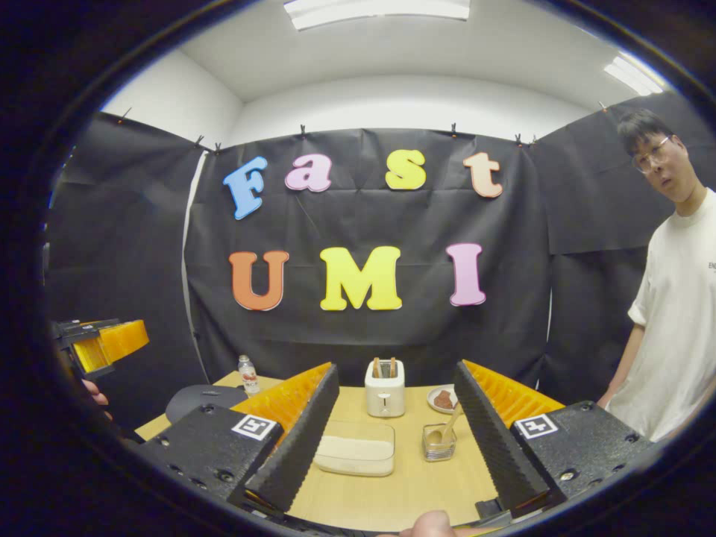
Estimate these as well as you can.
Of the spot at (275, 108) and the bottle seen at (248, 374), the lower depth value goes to the bottle seen at (248, 374).
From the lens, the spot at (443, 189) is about 1.035 m away.
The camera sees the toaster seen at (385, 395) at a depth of 0.623 m.
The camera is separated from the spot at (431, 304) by 0.985 m.
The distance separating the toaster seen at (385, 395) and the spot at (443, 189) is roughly 1.019 m.
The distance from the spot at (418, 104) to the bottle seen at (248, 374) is 1.796 m.
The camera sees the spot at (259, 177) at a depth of 1.049 m.
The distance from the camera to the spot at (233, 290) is 1.009 m.
